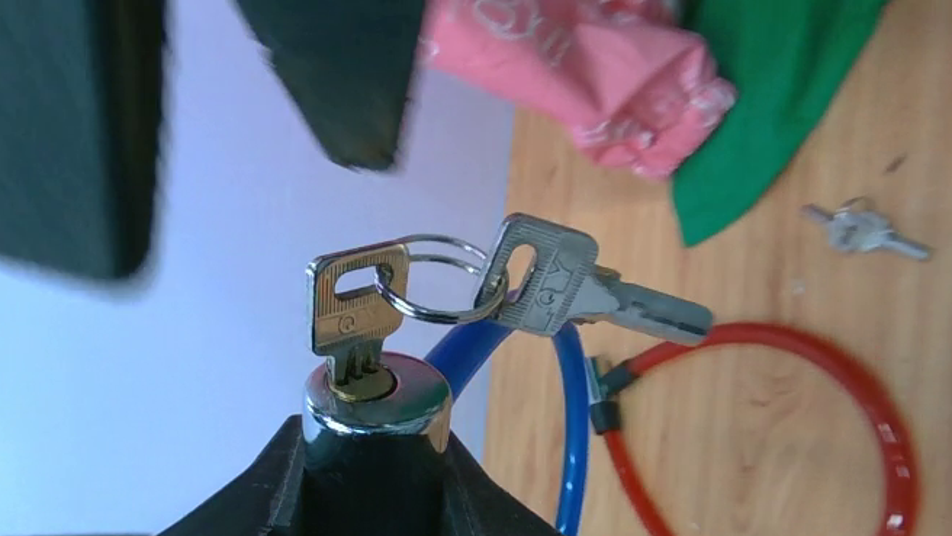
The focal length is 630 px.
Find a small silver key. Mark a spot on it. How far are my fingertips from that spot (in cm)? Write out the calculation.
Where the fingertips would meet: pixel (384, 433), depth: about 14.9 cm
Small silver key: pixel (861, 231), depth: about 32.2 cm
Ahead = object depth - fingertip depth = 32.2 - 14.9 = 17.3 cm
Right of the fingertips: about 24.7 cm
Down from the fingertips: about -8.3 cm
Straight-line distance = sqrt(ahead^2 + right^2 + down^2) = sqrt(17.3^2 + 24.7^2 + (-8.3)^2) = 31.3 cm
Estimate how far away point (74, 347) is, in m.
0.565
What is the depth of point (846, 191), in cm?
33.5
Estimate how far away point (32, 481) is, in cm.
55.9
